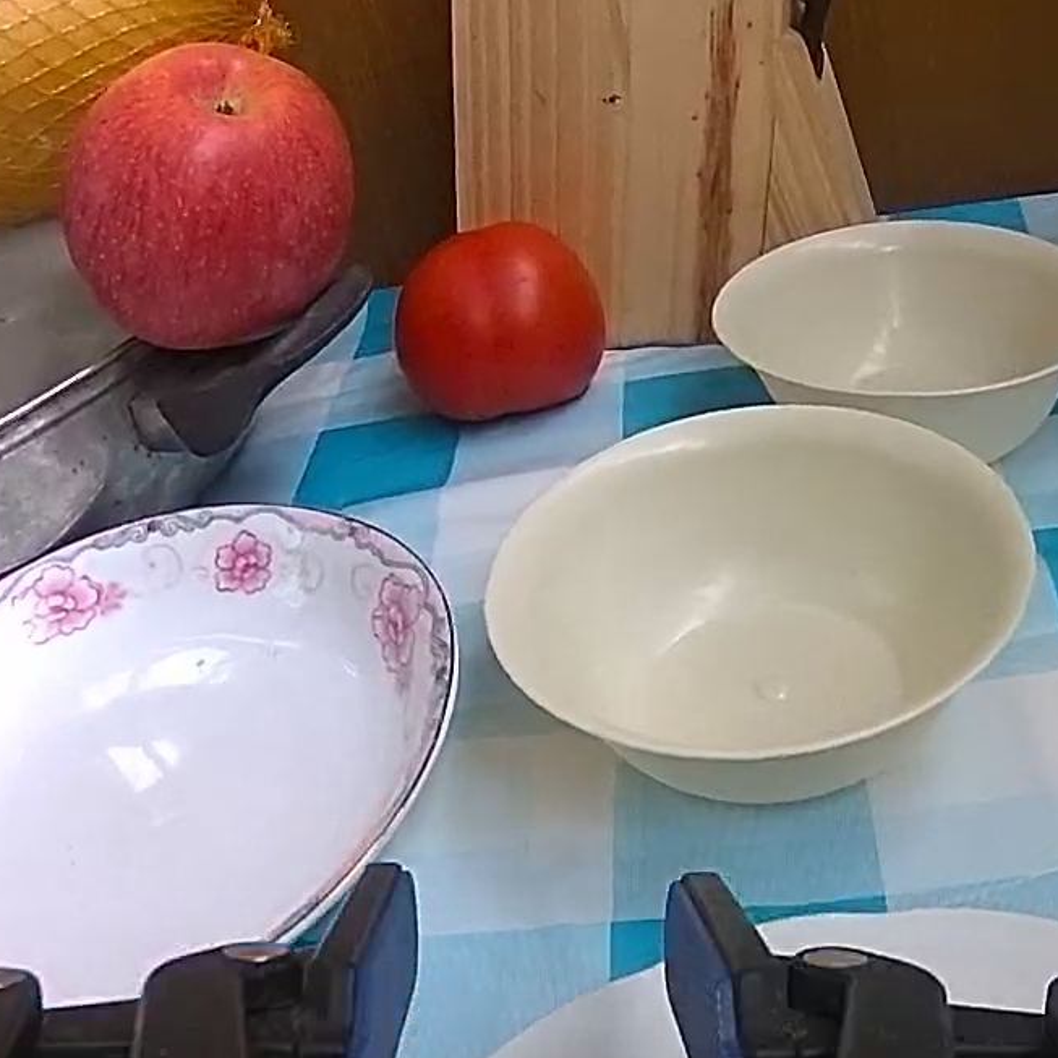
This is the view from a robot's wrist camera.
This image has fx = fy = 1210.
Considering only the vertical axis of the image, is the flatter tulip-patterned plate near x=149, y=752 down or up from the wooden knife block near x=645, y=101?
a: up b: down
b: down
Horizontally in the image, is the wooden knife block near x=645, y=101 on the left or the right of the flatter tulip-patterned plate near x=149, y=752?
a: right b: left
a: right
Someone wants to drag the tomato near x=501, y=313 to the red apple. Do they drag it right or left in the picture?
a: left b: right
a: left
The red apple stays where it is. Does the flatter tulip-patterned plate near x=149, y=752 need to move up or down in the image to get there?
a: up b: down
a: up
Is the tomato near x=501, y=313 too wide for a parallel gripper with a 36 millimeters stroke?
a: No b: Yes
b: Yes
quick one: in the image, would the wooden knife block near x=645, y=101 go down or up to get to the tomato near x=501, y=313?
a: up b: down
b: down
